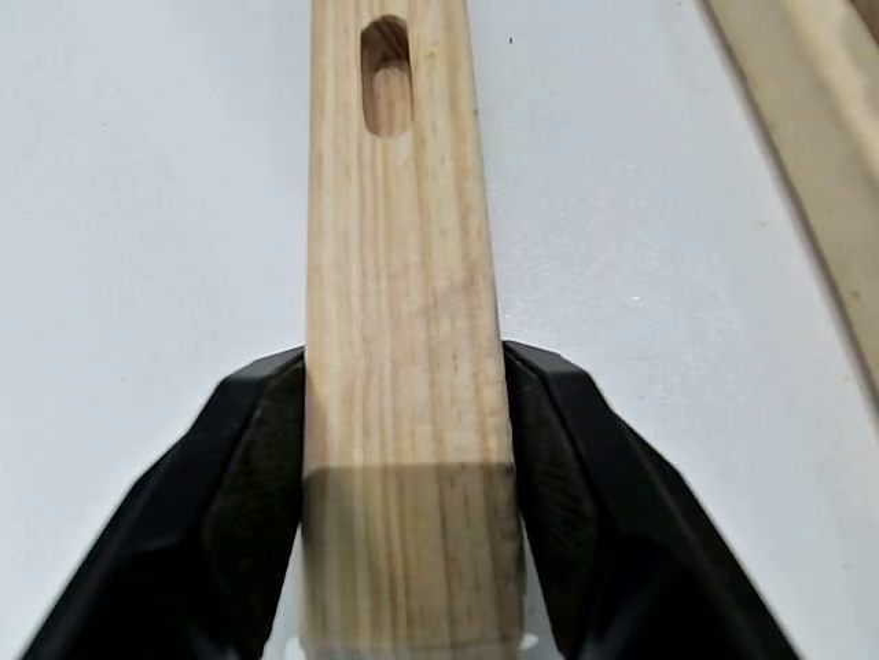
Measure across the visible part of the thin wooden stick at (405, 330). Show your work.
Actual size: about 3.9 cm
Edge pixels: (308, 330), (497, 330)
Apparent size = 497 - 308 = 189 px
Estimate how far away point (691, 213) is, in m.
0.113
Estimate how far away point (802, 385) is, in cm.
10.2
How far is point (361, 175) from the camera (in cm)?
9.5
